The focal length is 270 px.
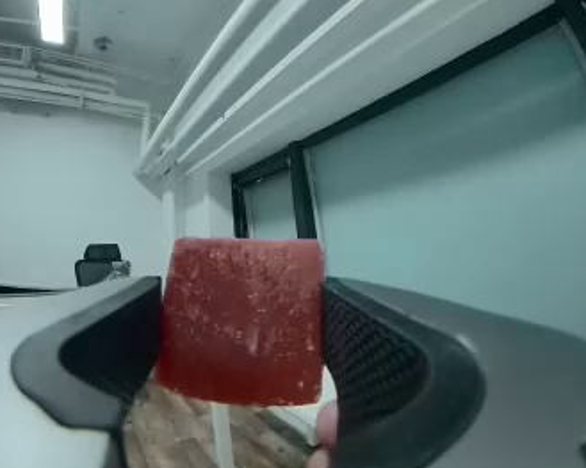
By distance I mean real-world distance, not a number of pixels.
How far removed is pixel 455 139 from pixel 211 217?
2.042m

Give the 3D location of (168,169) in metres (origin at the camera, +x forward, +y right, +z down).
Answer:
(2.796, -1.419, -0.687)

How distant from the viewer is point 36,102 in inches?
80.90

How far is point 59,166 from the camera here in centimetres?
231.0

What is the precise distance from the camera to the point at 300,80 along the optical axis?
1.404 m

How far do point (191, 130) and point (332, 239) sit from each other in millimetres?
1319

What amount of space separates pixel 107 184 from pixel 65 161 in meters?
0.597

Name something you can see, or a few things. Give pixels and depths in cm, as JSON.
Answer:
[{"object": "meat", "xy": [241, 321], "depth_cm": 10.0}]

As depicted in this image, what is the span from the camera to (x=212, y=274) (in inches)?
4.01

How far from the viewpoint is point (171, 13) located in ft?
5.968

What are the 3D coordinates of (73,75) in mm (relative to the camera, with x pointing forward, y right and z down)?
(1980, -2413, -1632)

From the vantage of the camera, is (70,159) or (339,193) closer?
(339,193)

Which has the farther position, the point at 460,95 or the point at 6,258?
the point at 6,258

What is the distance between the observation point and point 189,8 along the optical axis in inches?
71.17

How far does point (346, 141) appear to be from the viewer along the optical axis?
1635 mm

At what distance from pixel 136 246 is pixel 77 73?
2.168m

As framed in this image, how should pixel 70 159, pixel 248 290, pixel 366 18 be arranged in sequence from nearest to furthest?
pixel 248 290
pixel 366 18
pixel 70 159

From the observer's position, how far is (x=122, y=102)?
7.889 feet
